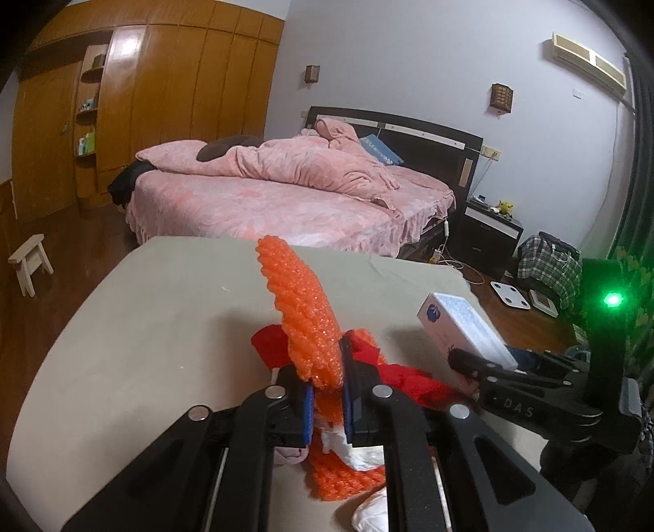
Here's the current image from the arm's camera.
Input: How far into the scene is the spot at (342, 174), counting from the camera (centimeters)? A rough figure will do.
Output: 95 centimetres
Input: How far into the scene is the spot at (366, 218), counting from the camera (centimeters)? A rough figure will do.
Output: 81 centimetres
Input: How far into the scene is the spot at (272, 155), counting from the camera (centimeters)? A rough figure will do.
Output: 96 centimetres
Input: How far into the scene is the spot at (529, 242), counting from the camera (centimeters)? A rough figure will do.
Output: 147 centimetres
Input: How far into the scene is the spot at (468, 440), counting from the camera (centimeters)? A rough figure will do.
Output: 5 centimetres
